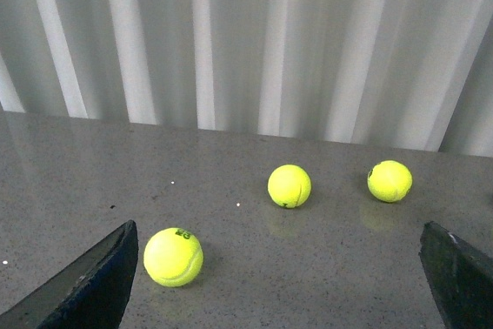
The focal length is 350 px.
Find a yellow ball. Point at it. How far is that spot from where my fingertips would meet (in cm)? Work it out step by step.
Where the fingertips would meet: pixel (275, 236), depth ~ 10.2 cm
Yellow ball: pixel (172, 258), depth ~ 37.2 cm
Forward = object depth - fingertip depth = 37.2 - 10.2 = 27.0 cm
Right of the fingertips ~ -8.6 cm
Down from the fingertips ~ 8.1 cm
Distance = sqrt(forward**2 + right**2 + down**2) = sqrt(27.0**2 + (-8.6)**2 + 8.1**2) = 29.5 cm
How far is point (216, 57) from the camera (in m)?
0.659
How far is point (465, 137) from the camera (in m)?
0.730
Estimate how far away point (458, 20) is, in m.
0.594
